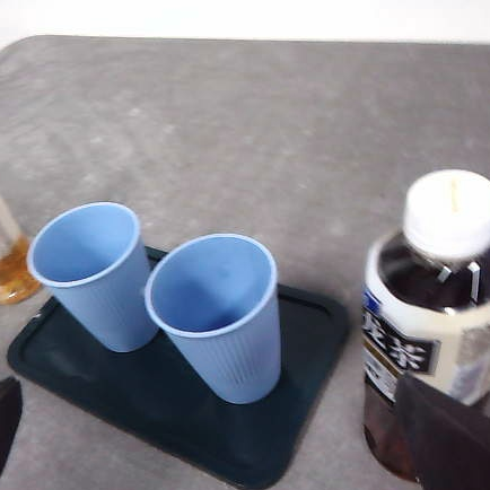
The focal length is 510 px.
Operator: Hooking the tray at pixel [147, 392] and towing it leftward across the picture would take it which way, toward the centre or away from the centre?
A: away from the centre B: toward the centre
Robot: A: away from the centre
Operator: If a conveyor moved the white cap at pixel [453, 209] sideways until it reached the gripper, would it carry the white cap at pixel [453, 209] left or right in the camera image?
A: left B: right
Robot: A: left
